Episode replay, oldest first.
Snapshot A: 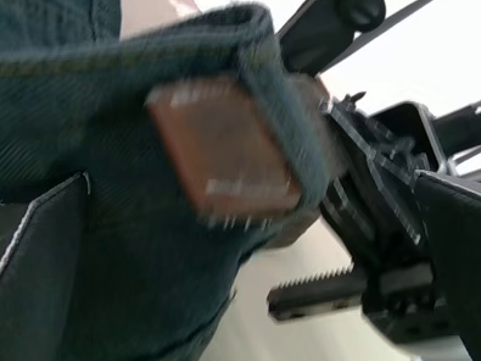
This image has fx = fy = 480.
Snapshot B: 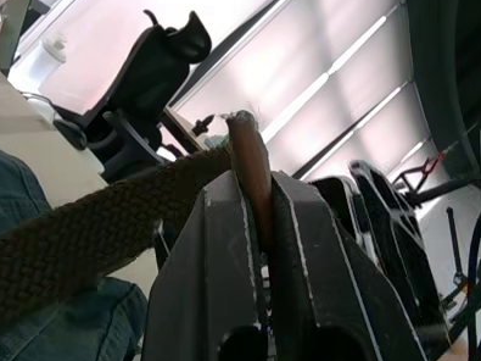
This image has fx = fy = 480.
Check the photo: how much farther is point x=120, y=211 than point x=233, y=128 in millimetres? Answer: by 66 millimetres
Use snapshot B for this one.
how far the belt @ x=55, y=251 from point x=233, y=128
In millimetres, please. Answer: Close to 91 millimetres.
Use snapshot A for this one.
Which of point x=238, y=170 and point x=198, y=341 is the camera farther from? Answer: It's point x=198, y=341.
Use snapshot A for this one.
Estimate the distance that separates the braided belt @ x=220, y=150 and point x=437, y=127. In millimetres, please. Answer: Approximately 180 millimetres.
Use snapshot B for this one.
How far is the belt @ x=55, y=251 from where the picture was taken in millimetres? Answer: Estimated at 152 millimetres.
